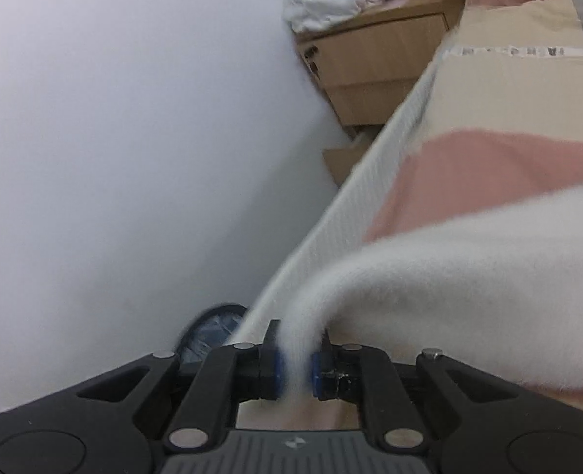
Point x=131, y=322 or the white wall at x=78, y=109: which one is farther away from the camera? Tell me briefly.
Farther: point x=131, y=322

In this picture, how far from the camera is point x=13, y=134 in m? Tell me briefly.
About 0.491 meters.

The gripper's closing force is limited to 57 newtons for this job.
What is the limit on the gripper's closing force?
The closing force is limited to 57 newtons.

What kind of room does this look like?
A bedroom

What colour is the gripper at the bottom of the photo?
The gripper is black.

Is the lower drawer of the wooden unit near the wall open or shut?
The lower drawer looks pulled open.

